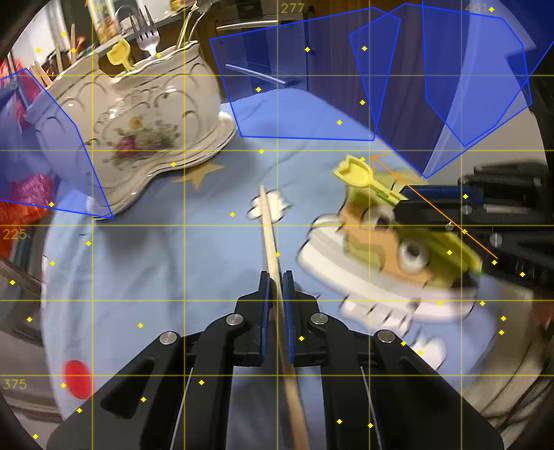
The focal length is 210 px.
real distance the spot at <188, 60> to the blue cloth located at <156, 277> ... 17.3 centimetres
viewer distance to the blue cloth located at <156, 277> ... 14.1 centimetres
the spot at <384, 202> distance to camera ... 15.8 centimetres
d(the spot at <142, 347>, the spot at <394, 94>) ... 52.8 centimetres
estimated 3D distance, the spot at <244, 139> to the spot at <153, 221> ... 12.8 centimetres
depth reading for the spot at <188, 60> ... 12.0 centimetres
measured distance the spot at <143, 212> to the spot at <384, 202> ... 21.6 centimetres
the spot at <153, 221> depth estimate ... 17.0 centimetres
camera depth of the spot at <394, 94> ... 31.8 centimetres
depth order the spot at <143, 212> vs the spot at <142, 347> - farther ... the spot at <143, 212>
